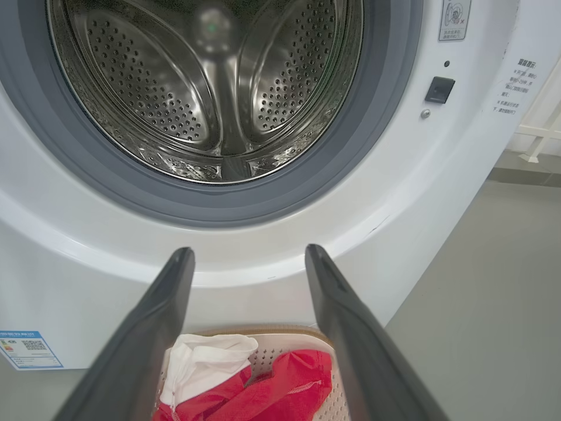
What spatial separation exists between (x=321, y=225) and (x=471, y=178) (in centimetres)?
16.4

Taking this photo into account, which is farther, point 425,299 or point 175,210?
point 425,299

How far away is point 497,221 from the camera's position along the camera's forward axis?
115.5 centimetres

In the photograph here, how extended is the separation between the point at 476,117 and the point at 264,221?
23.1 cm

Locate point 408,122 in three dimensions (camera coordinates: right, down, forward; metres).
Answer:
(0.125, -0.086, 0.287)

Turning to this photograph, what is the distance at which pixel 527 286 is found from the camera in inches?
34.68

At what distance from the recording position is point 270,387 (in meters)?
0.351

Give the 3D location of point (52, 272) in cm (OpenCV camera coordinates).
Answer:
(-25.9, 7.1, 29.5)

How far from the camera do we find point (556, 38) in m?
0.249

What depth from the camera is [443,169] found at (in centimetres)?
30.2

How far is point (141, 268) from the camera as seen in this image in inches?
13.04

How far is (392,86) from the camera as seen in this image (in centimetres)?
26.6

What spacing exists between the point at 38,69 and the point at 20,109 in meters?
0.036

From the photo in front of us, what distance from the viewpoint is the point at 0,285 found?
0.288m

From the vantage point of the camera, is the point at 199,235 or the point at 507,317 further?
the point at 507,317

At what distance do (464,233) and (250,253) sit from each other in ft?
3.218

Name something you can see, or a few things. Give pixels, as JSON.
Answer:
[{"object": "perforated steel drum", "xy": [213, 88]}, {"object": "grey rubber ring", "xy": [71, 153]}]

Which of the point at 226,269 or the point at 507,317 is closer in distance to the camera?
the point at 226,269
